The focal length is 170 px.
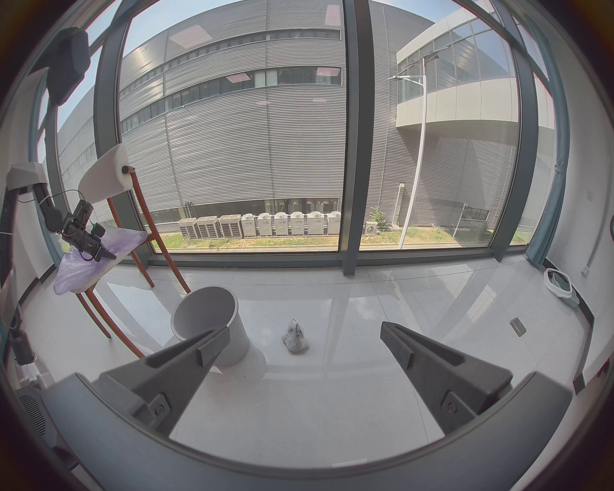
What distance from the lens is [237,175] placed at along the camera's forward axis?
796mm

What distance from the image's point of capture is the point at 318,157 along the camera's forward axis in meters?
0.76

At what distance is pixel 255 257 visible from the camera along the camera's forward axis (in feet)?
3.27

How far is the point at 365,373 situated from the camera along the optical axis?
47.3 centimetres

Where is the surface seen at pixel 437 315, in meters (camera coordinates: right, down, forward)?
(0.639, 0.339, 0.642)

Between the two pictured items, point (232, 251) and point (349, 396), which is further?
point (232, 251)

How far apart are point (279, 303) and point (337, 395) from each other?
0.46m

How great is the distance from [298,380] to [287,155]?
0.95 metres

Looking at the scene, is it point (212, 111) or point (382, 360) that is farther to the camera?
point (212, 111)

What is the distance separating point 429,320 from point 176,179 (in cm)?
153.8

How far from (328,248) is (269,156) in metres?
0.62

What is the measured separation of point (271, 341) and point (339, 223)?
2.301 ft

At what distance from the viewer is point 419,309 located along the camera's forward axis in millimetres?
686

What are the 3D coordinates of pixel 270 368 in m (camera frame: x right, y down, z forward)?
(-0.129, 0.435, 0.503)

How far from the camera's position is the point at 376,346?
1.829 feet

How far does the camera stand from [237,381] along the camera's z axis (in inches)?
17.75

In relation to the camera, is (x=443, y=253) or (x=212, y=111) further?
(x=443, y=253)

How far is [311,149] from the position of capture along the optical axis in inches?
29.01

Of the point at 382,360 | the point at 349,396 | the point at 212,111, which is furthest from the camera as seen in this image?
the point at 212,111

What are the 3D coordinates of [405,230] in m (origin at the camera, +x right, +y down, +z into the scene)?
(0.640, -0.100, 0.970)

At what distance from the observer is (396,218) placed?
0.93 m

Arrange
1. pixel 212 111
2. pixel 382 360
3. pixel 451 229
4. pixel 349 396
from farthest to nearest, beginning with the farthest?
pixel 451 229 > pixel 212 111 > pixel 382 360 > pixel 349 396

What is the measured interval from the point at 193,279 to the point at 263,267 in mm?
450
